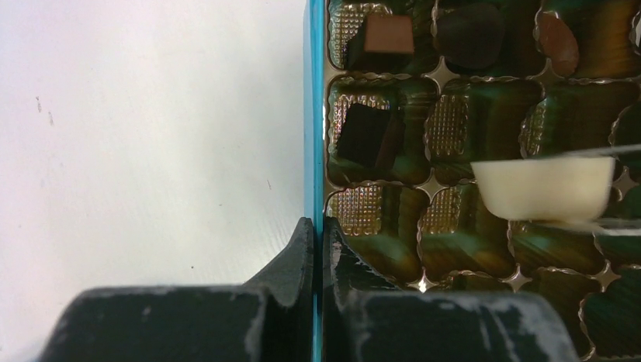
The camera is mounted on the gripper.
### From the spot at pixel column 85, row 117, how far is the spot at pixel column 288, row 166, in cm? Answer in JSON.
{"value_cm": 16.6}

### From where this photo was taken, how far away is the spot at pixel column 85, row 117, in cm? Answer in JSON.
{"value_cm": 26.1}

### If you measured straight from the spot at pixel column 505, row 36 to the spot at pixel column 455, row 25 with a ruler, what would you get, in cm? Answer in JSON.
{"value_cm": 2.7}

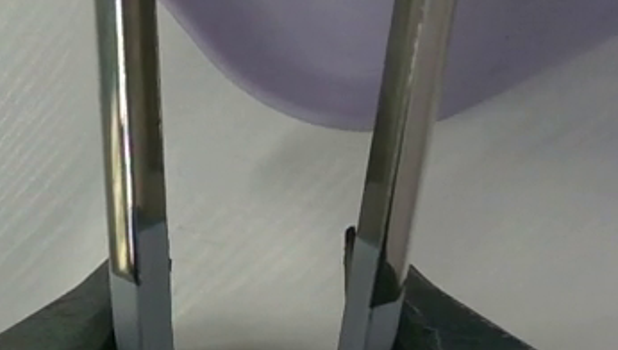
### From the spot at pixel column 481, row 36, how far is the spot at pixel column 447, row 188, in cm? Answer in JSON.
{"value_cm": 3.8}

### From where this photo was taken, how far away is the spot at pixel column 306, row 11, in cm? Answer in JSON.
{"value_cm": 14.7}

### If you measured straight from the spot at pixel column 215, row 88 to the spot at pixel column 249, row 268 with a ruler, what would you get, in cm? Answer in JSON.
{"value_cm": 5.2}

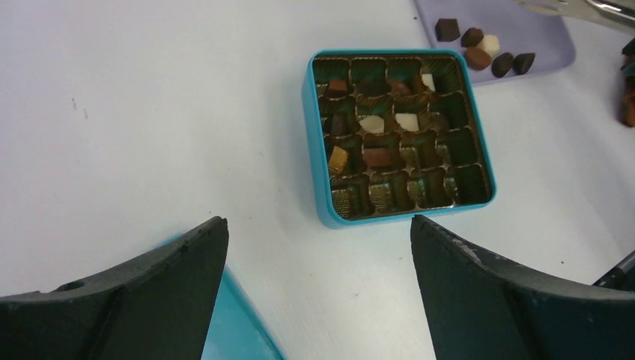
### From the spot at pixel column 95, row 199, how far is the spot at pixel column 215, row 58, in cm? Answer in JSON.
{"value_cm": 19.6}

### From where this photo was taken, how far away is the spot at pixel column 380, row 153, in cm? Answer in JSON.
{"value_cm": 36.3}

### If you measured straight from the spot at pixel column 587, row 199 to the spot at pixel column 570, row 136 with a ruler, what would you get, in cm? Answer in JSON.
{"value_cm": 8.7}

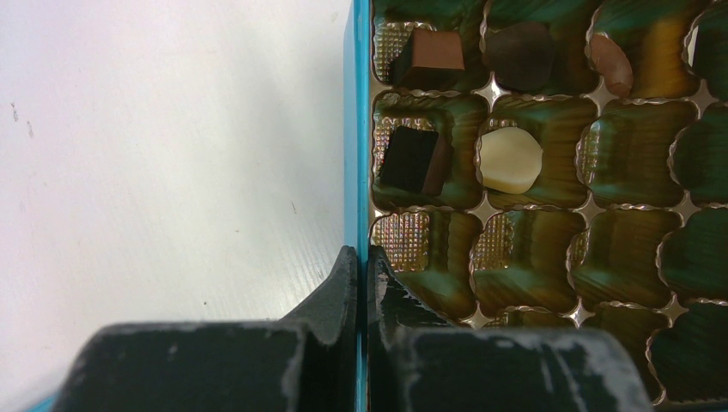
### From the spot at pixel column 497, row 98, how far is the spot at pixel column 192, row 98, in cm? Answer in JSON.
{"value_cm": 18.5}

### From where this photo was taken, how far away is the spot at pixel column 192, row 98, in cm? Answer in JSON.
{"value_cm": 23.5}

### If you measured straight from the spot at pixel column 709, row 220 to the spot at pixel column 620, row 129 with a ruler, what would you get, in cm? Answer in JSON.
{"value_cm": 6.1}

